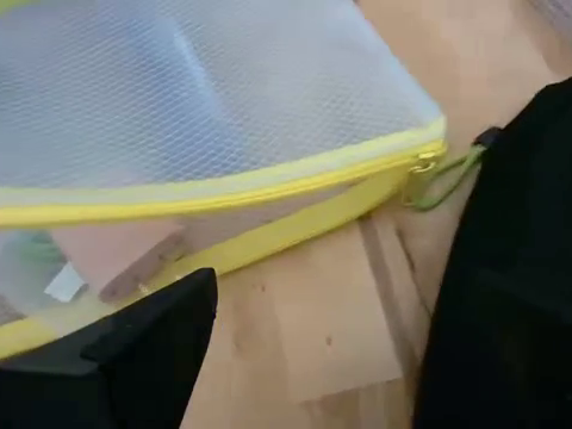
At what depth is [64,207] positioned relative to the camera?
13.5 centimetres

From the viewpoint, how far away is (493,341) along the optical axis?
0.305ft

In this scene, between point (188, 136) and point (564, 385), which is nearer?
point (564, 385)

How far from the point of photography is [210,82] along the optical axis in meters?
0.223

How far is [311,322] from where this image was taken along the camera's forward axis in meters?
0.164

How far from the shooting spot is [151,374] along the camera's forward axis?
7.3 centimetres

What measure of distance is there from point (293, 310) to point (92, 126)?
0.489ft

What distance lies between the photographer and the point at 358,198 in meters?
0.175

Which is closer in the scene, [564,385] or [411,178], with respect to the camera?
[564,385]

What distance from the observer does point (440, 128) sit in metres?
0.163

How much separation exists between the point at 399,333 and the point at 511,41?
18.5 centimetres

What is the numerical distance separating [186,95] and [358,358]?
0.539ft

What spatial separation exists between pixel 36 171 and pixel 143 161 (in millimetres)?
56

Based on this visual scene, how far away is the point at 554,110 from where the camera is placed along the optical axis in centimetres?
15.5

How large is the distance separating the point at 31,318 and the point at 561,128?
23.8 centimetres

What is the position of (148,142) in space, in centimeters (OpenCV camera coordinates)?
(-7.3, -3.8, 21.1)

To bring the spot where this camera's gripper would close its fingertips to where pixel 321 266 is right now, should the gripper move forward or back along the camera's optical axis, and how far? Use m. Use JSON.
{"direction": "forward", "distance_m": 0.066}

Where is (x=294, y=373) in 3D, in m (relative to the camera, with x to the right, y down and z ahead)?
(0.004, 0.064, 0.156)

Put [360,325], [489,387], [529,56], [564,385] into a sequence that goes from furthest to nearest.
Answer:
[529,56] > [360,325] > [489,387] > [564,385]

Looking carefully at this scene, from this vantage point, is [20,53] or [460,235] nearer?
[460,235]

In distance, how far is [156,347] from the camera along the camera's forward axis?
7.4cm

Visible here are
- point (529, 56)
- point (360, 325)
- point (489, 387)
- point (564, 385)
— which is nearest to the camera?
point (564, 385)

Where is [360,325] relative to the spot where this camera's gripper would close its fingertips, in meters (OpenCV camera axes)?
(0.014, 0.028, 0.053)

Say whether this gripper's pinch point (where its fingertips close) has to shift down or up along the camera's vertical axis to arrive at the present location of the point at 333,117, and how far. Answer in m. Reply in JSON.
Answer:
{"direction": "up", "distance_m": 0.070}

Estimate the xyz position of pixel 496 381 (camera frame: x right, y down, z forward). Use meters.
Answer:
(0.066, 0.053, 0.117)

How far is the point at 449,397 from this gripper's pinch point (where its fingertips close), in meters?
0.059

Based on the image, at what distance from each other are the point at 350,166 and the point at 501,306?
0.267 feet
